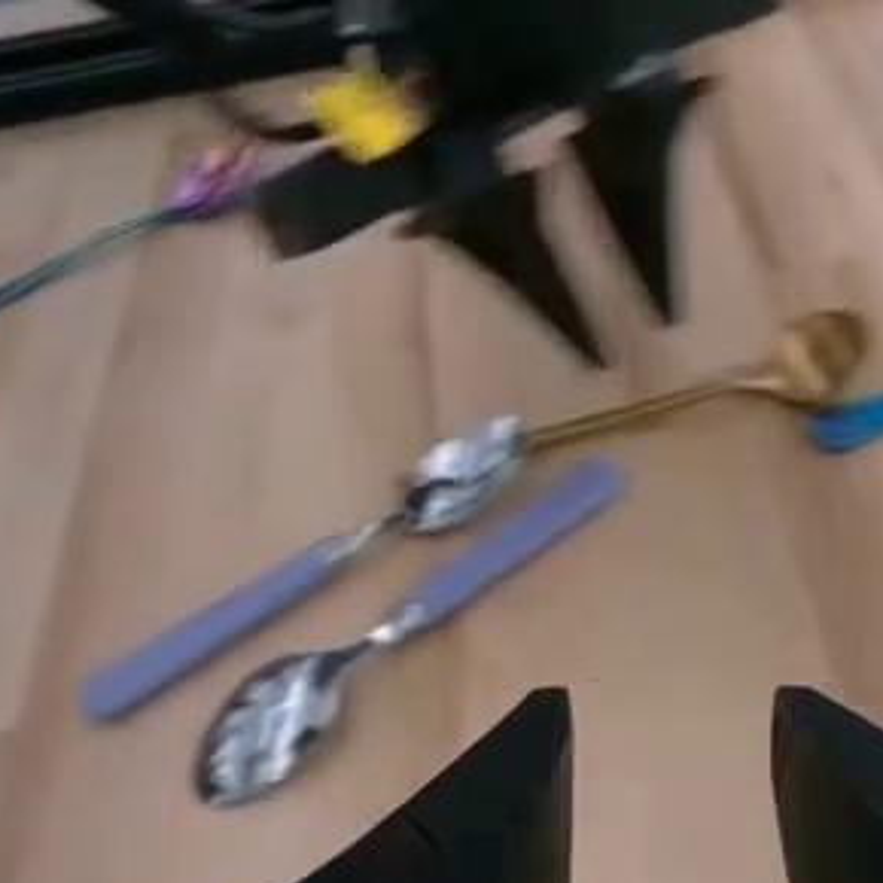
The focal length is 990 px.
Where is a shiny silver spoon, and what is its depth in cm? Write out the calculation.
Position in the image: (284, 704)
Endpoints: (197, 786), (582, 462)
Size in the image = √((582 − 197)² + (786 − 462)²) = 503 px
Physical size ≈ 16.1 cm
Depth = focal length × physical size / size in the image = 990 × 16.1 / 503 = 31.7 cm
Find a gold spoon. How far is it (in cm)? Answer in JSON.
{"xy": [814, 363], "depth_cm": 36.6}
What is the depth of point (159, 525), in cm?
35.9
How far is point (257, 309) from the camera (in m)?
0.433
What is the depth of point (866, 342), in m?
0.371
